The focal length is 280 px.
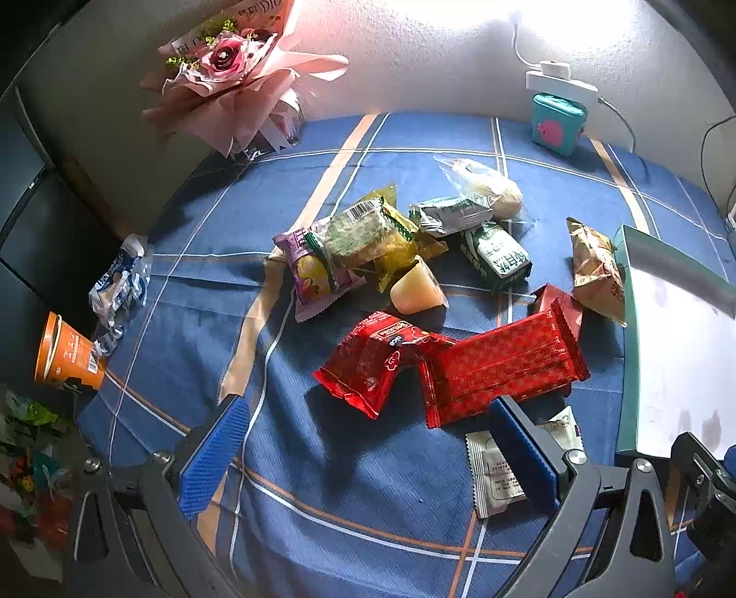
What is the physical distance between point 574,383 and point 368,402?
0.196m

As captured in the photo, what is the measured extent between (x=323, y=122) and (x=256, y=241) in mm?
404

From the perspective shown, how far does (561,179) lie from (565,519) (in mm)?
475

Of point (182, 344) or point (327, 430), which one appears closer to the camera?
point (327, 430)

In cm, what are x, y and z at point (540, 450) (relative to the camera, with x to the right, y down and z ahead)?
(5.7, 4.4, 7.2)

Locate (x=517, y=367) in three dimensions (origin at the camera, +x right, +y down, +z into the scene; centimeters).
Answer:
(11.9, 4.1, 19.9)

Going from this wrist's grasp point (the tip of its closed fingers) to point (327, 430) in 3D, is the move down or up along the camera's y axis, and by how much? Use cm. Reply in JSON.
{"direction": "down", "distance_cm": 7.0}

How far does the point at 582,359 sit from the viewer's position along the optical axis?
0.173 m

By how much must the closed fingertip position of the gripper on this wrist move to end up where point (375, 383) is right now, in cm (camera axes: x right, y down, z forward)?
(0.7, 1.7, 8.3)

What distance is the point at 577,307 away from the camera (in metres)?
0.215

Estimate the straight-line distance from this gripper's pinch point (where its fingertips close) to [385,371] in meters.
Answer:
0.083

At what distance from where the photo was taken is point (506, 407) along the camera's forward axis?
9.8 cm

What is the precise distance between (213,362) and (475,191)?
360 mm

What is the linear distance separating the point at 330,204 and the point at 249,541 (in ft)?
1.437

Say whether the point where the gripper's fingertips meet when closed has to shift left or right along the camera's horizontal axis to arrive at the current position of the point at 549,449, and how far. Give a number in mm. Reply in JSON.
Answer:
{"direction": "right", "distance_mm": 60}

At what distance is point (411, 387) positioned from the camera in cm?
24.7

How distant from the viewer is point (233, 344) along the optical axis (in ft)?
1.025

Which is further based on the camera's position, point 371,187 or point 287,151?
point 287,151

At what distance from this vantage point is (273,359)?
290 millimetres

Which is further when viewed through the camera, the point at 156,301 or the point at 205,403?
the point at 156,301

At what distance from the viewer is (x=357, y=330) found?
0.768ft

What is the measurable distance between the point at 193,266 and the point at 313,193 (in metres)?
0.232

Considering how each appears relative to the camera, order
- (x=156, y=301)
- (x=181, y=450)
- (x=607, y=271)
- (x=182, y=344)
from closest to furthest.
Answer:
1. (x=181, y=450)
2. (x=607, y=271)
3. (x=182, y=344)
4. (x=156, y=301)

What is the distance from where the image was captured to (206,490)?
6.9 cm

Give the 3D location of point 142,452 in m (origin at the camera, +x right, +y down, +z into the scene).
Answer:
(-0.306, 0.187, 0.261)

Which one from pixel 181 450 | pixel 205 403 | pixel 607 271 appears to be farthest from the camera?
pixel 205 403

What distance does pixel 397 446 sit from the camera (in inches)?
8.86
